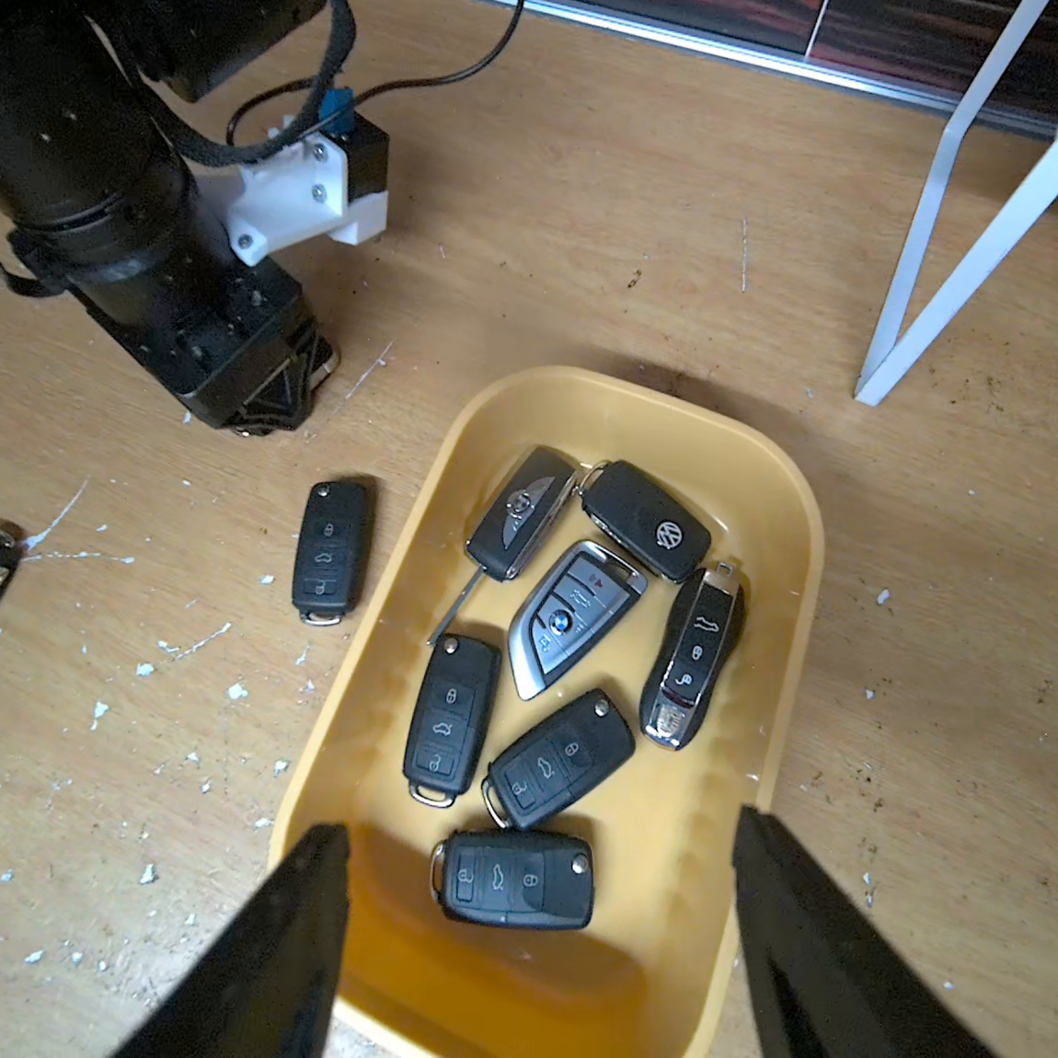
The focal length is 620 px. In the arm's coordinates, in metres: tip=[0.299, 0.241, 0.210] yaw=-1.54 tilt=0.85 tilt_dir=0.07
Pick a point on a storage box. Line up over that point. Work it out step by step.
Storage box: at (589, 382)
Going straight down, the gripper lands at: (546, 800)
Error right in the picture ~ 0.020 m
Error up in the picture ~ 0.164 m
Picture right, in the arm's axes = (cos(yaw), sin(yaw)) = (cos(-1.54), sin(-1.54)) = (0.031, -1.000)
Picture up, in the arm's axes = (-sin(yaw), cos(yaw)) = (1.000, 0.031)
Move = error right * picture right + error up * picture up = 0.020 * (0.031, -1.000) + 0.164 * (1.000, 0.031) = (0.165, -0.015) m
Goal = tip + move = (0.299, 0.241) + (0.165, -0.015) = (0.464, 0.226) m
Distance to move = sqrt(0.165**2 + (-0.015)**2) = 0.166 m
Lined up to begin with (within 0.02 m)? 0.166 >= 0.02, so no
